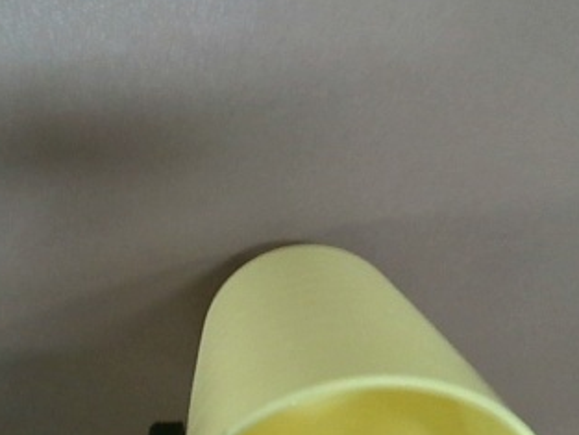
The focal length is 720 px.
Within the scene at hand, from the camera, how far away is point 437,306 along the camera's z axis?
0.228 m

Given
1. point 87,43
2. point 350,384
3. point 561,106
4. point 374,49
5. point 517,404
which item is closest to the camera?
point 350,384

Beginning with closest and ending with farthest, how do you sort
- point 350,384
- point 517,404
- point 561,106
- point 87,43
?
point 350,384 < point 87,43 < point 561,106 < point 517,404

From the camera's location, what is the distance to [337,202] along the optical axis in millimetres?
210

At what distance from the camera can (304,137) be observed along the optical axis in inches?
7.97

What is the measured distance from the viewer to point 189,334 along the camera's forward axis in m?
0.208

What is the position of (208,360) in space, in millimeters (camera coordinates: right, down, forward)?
(-19, 32, 164)

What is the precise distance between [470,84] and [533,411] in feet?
0.372

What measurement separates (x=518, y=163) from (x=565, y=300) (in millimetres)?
50

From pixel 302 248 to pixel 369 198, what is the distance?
26mm

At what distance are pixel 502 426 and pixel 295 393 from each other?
0.176 feet

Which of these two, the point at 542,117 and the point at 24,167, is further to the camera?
the point at 542,117

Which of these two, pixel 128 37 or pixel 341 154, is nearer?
pixel 128 37

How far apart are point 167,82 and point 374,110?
5.9 centimetres

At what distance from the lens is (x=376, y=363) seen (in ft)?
0.428

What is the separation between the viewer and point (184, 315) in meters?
0.206

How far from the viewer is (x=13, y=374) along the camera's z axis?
19.7cm

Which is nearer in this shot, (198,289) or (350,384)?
(350,384)

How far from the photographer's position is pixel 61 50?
179 mm

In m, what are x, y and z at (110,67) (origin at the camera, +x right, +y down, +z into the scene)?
(-0.047, -0.039, 0.184)

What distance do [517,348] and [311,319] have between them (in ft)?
0.372

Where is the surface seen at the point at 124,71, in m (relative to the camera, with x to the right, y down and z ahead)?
(-0.043, -0.038, 0.185)

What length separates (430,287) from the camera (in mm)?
225
